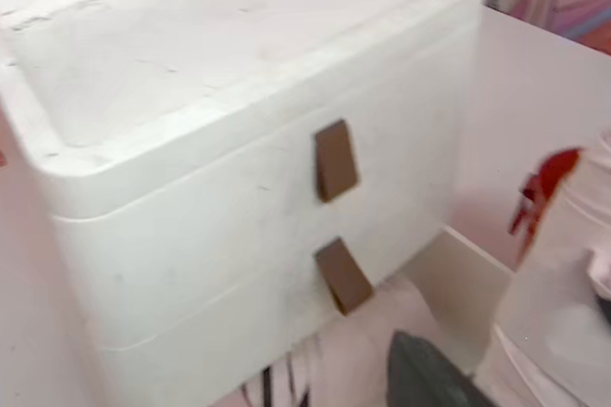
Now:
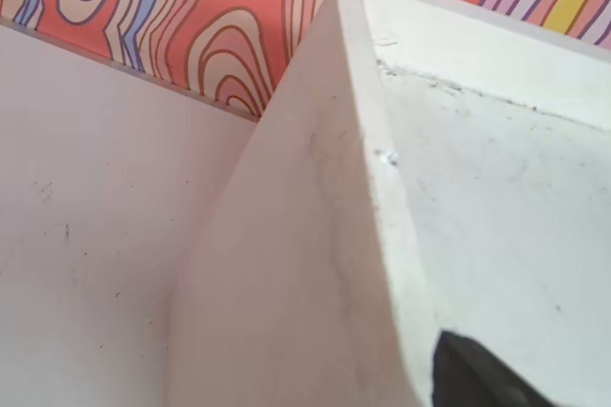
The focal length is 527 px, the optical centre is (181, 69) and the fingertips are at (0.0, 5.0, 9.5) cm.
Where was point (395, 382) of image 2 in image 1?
[41, 178]
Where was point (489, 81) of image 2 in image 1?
out of view
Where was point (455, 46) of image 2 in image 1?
out of view
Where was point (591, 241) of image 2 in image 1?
[198, 21]
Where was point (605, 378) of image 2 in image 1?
[199, 83]
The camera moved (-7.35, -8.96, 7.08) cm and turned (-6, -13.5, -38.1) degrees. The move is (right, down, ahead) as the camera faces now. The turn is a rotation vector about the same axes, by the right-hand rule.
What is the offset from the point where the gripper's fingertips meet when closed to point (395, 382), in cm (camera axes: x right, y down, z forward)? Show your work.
In image 1: (41, 178)
Lens distortion: small
Without the rotation = (41, 178) rotated by (6, 13.5, 38.1) degrees = (143, 57)
Parallax in y = 57 - 382 = -325 px
Pixels from centre = 57 - 69 = -12 px
Depth = (focal length · move down - pixels from centre · move ahead) / parallax = (527 · (-8.96) - (-12) · 7.08) / (-325) = (-4721.92 - (-84.96)) / (-325) = -4636.96 / (-325) = 14.3 cm
Right of the camera ≈ 5.8 cm
Down from the camera ≈ 8.0 cm
From the fingertips = (right, down, depth) - fingertips = (5.8, 8.0, 14.3) - (0.0, 5.0, 9.5) = (5.8, 3.0, 4.8) cm
Is that point where the fingertips would close? no
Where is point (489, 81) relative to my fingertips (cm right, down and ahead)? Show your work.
In image 1: out of view, so can't triangulate
Depth ≈ 29.0 cm
Right of the camera = (x - centre x) · depth / focal length = (489 - 181) · 29.0 / 527 = 16.9 cm
Down from the camera = (y - centre y) · depth / focal length = (81 - 69) · 29.0 / 527 = 0.7 cm
From the fingertips = (right, down, depth) - fingertips = (16.9, 0.7, 29.0) - (0.0, 5.0, 9.5) = (16.9, -4.3, 19.5) cm
Is that point where the fingertips would close? no
